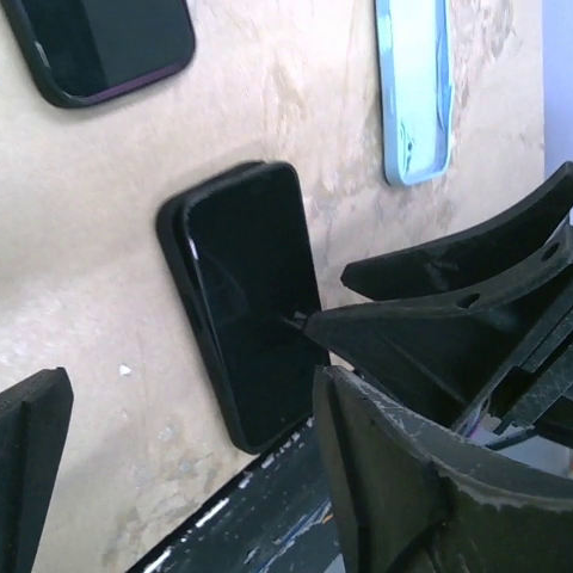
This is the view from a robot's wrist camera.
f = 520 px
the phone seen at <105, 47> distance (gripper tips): 13.5 cm
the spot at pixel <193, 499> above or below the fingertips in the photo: below
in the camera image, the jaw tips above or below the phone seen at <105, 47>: below
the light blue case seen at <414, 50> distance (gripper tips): 31.1 cm
